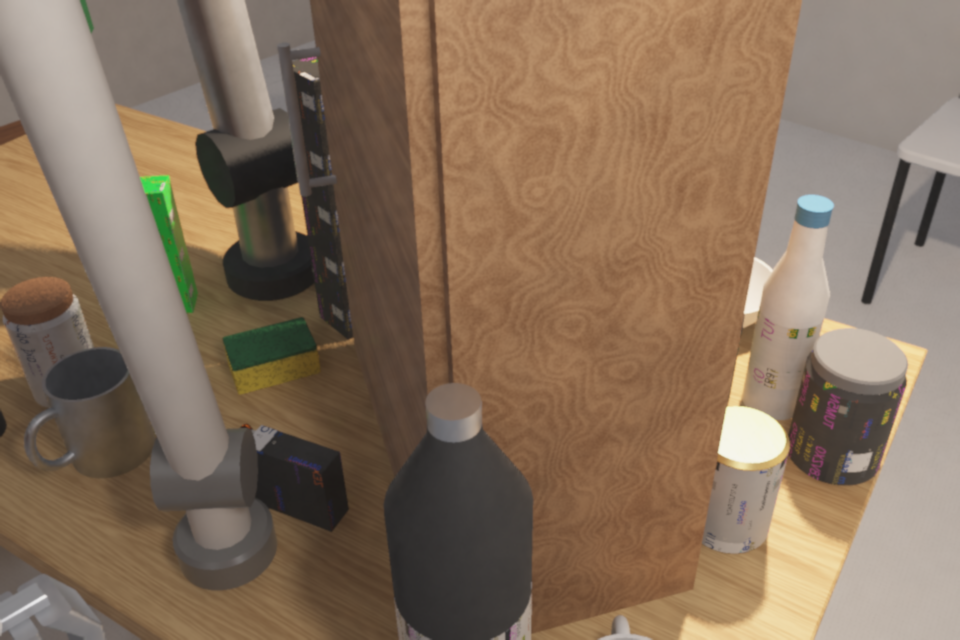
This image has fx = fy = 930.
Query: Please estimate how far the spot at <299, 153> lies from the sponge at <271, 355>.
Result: roughly 0.231 m
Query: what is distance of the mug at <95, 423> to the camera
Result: roughly 0.848 m
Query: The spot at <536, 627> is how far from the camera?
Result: roughly 0.738 m
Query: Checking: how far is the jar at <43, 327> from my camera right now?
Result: roughly 0.904 m
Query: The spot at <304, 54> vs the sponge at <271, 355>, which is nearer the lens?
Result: the spot at <304, 54>
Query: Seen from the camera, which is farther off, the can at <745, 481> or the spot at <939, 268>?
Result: the spot at <939, 268>
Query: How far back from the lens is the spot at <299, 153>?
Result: roughly 0.849 m
